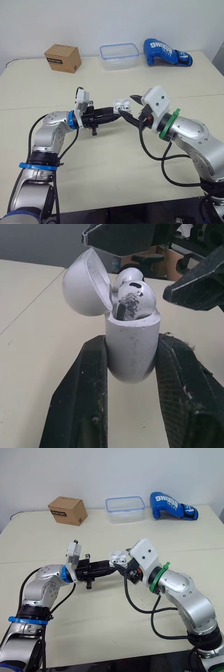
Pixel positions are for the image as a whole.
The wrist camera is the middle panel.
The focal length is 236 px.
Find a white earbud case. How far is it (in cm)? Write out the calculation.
Location: (130, 344)
Endpoints: (80, 256), (152, 369)
Span in pixels = √((152 − 80)² + (369 − 256)²) = 134 px
True span ≈ 4.8 cm
Distance = focal length × true span / span in pixels = 236 × 4.8 / 134 = 8.5 cm
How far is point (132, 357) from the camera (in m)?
0.081
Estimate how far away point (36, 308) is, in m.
0.405
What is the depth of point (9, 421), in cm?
20.1
